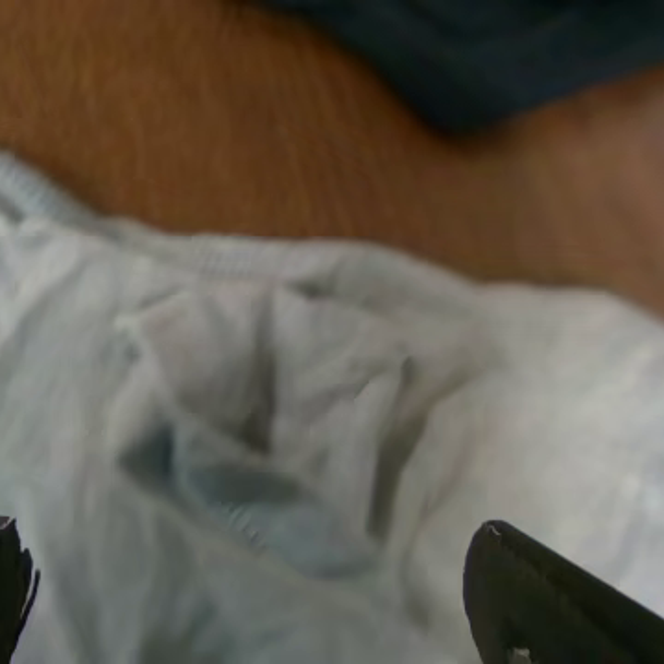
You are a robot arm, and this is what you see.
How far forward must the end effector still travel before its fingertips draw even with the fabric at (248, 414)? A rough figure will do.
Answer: 0.06 meters.
